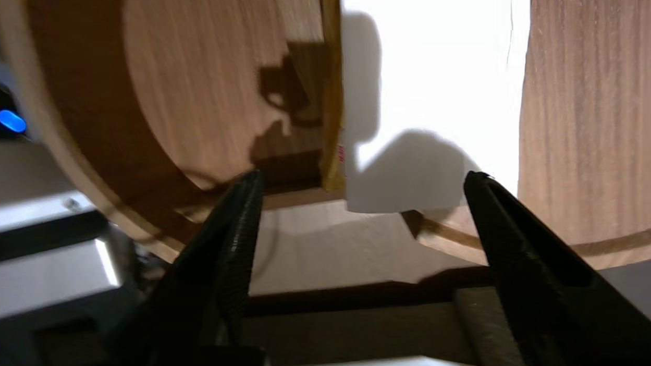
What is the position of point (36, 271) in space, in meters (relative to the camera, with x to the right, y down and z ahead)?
(-0.296, 0.091, 0.341)

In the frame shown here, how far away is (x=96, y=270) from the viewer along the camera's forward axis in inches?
13.82

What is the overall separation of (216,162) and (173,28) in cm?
13.0

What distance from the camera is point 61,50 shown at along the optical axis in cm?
25.7

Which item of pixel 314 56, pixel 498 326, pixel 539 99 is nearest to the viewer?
pixel 539 99

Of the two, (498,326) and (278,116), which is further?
(498,326)

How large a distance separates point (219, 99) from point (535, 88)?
0.264 metres

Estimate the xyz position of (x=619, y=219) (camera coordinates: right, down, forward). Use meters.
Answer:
(0.204, 0.025, 0.227)

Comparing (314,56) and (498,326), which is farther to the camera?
(498,326)

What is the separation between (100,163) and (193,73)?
0.387 ft

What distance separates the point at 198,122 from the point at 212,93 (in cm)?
3.2

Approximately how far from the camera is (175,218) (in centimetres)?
28.3

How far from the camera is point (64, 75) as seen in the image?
0.258m

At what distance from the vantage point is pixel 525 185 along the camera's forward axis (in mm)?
225

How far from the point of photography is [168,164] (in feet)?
1.072

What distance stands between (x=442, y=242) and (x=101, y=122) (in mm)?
288

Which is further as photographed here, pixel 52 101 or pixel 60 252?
pixel 60 252

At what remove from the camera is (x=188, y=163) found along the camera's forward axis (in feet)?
1.099

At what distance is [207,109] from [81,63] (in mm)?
103

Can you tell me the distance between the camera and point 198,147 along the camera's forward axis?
0.333 meters

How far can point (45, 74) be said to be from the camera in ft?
0.797

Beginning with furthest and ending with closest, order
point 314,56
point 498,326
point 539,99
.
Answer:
point 498,326 → point 314,56 → point 539,99

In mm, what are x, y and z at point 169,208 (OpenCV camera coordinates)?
(-134, 22, 288)
